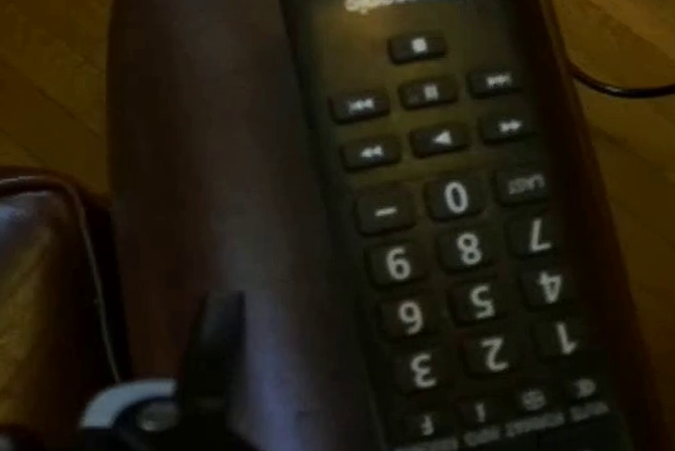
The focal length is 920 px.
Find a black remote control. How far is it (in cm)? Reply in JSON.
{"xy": [487, 368], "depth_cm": 18.3}
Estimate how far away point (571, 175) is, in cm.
19.8
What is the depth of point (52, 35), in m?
0.882
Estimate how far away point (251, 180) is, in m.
0.210
